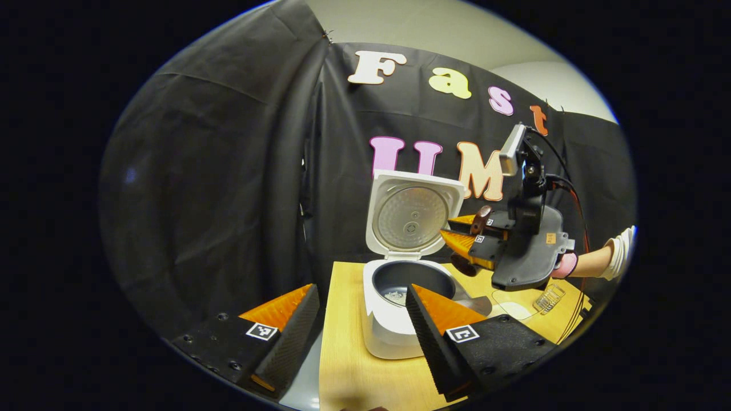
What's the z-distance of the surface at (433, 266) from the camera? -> 449 millimeters
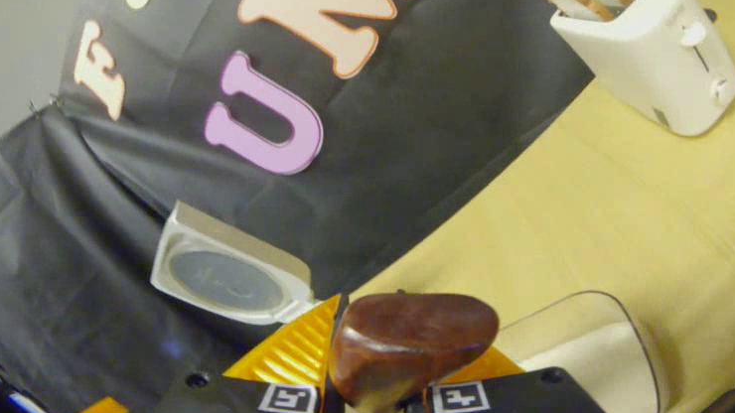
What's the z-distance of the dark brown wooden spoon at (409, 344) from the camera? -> 55 millimeters
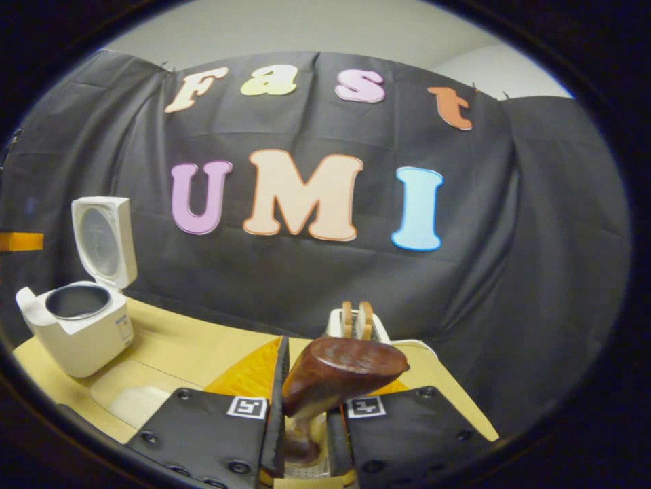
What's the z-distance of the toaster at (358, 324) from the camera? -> 414 millimeters
